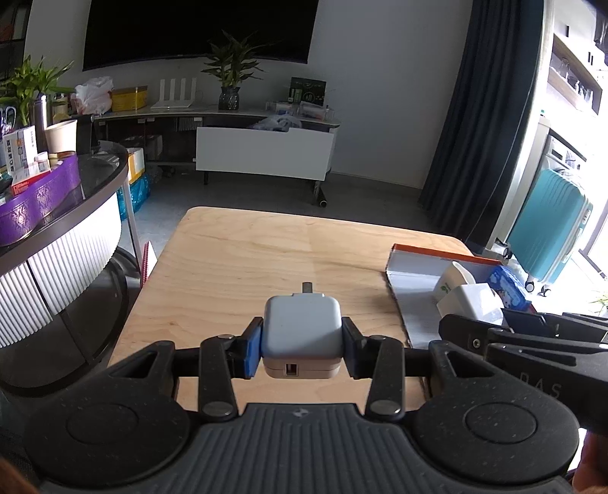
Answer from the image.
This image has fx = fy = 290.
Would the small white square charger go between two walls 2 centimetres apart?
no
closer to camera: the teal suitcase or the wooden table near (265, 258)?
the wooden table
